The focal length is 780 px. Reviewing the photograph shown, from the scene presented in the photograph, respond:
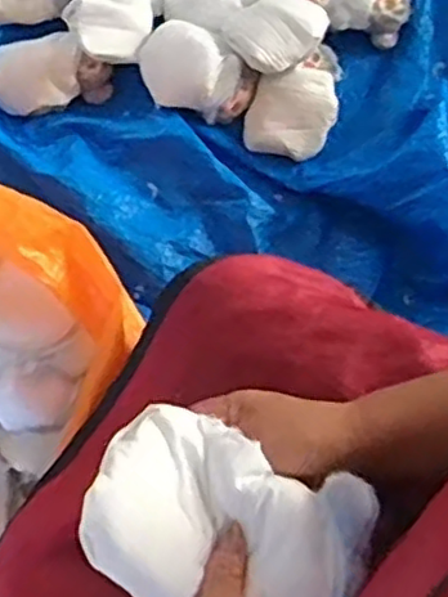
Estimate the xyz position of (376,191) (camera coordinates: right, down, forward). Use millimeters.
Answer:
(209, -147, 1058)

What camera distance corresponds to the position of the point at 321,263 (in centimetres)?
107.1

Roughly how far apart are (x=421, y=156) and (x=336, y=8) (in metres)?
0.276

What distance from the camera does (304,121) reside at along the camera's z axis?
1.075 metres

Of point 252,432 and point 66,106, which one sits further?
point 66,106

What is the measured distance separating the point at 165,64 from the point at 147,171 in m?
0.156

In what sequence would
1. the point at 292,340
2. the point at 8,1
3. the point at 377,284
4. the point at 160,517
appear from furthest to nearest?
1. the point at 8,1
2. the point at 377,284
3. the point at 292,340
4. the point at 160,517

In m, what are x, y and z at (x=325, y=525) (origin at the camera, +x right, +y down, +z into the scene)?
(0.060, 0.134, 0.480)

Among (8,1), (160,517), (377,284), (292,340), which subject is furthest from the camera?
(8,1)

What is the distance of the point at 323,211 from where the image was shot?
3.553 feet

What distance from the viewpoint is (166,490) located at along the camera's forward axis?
48.9cm

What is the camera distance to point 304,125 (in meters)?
1.076

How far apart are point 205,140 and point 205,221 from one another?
125 mm

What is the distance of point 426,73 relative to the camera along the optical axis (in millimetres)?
1141

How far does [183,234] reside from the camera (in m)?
1.073

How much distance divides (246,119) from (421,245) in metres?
0.303

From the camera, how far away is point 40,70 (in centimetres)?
112.1

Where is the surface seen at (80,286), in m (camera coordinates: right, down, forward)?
(-0.143, -0.013, 0.790)

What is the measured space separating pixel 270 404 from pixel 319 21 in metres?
0.712

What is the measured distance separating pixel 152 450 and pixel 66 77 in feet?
2.545

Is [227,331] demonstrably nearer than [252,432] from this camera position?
No

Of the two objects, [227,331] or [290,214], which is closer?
[227,331]

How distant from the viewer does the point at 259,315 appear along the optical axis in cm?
67.3
